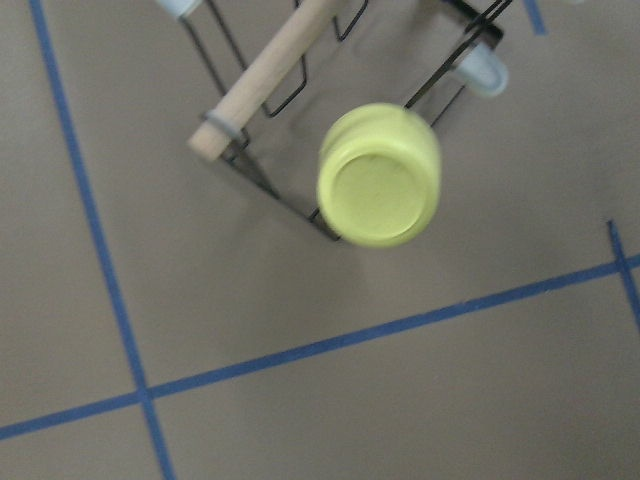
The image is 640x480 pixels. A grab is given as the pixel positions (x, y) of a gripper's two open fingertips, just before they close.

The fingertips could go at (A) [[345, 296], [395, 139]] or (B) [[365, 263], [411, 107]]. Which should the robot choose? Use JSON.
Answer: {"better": "B", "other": "slips"}

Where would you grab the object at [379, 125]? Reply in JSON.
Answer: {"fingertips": [[304, 152], [451, 183]]}

